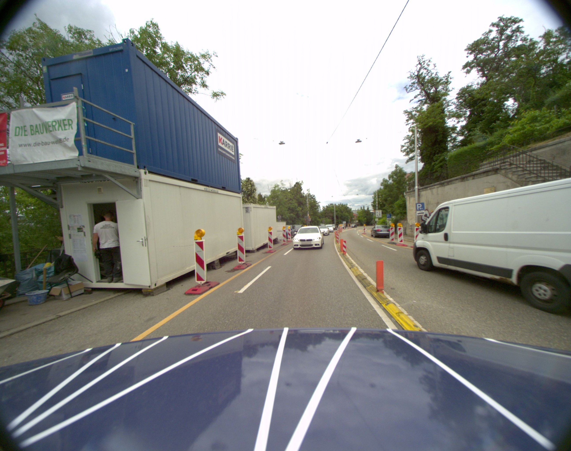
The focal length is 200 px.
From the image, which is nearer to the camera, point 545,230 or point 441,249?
point 545,230

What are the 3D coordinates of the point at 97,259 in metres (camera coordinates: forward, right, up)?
(4.82, -4.53, -0.76)

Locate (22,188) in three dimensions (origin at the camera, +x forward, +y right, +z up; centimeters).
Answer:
(435, -574, 85)

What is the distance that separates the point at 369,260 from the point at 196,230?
7.07 meters

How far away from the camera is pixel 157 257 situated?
5.01 m

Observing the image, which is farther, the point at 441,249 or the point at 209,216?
the point at 209,216

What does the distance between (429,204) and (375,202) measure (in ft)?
160

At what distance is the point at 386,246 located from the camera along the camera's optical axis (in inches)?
537

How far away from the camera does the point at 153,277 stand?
4.86 metres

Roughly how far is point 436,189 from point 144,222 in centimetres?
1879

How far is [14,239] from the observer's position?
5.09 metres

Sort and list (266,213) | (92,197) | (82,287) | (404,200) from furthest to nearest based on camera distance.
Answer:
(404,200)
(266,213)
(82,287)
(92,197)

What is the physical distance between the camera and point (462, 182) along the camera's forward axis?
1269 cm

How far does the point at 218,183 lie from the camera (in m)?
8.07

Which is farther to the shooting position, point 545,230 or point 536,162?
point 536,162

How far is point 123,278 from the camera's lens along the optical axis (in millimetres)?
4685

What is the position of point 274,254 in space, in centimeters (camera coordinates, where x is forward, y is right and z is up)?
(1162, -72, -157)

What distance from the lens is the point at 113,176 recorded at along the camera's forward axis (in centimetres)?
395

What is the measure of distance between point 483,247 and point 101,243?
8.63m

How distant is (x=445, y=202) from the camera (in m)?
14.6

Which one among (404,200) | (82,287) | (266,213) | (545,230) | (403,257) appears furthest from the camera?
(404,200)

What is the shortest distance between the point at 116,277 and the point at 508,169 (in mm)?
15831

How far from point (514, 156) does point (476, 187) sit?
82.6 inches
